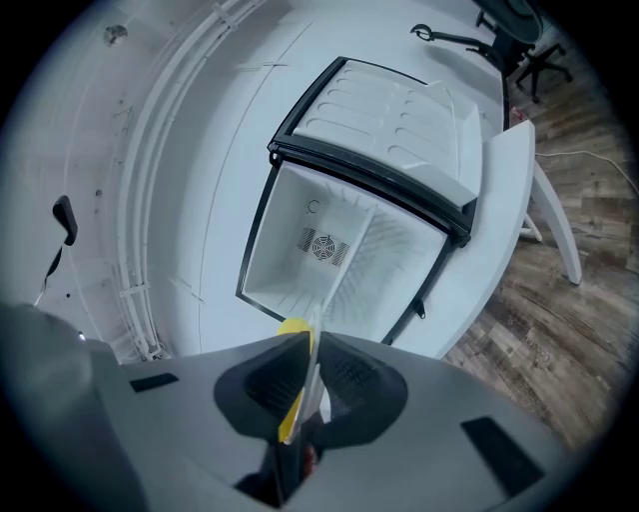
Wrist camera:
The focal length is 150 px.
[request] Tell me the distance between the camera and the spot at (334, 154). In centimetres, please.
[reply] 24.8
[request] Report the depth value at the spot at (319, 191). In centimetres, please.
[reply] 48.0
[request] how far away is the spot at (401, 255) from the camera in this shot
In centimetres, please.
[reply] 46.8
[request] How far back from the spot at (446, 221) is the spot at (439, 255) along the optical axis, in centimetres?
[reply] 4.9
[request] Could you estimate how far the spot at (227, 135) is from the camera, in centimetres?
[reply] 96.7
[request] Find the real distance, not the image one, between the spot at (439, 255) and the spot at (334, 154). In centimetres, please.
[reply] 31.4
